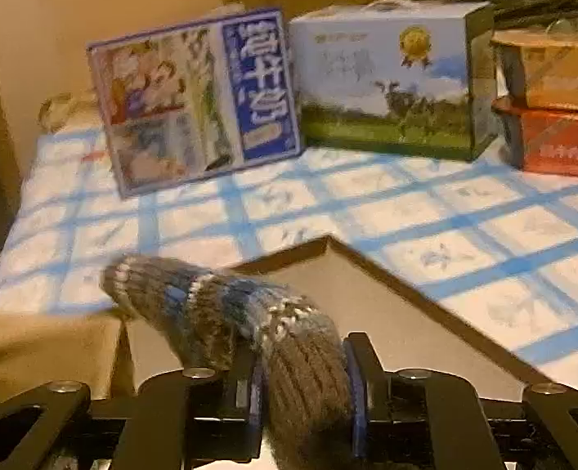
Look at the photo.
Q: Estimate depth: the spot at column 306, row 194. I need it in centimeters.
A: Close to 78.7 cm.
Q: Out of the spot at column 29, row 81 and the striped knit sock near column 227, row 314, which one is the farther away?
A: The spot at column 29, row 81 is the farther one.
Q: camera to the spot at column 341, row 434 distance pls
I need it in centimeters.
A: Roughly 10.9 cm from the viewpoint.
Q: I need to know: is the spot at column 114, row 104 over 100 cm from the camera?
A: no
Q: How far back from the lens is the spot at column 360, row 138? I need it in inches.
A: It's about 35.1 in away.
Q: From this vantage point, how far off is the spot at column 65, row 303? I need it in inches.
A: Roughly 24.0 in from the viewpoint.
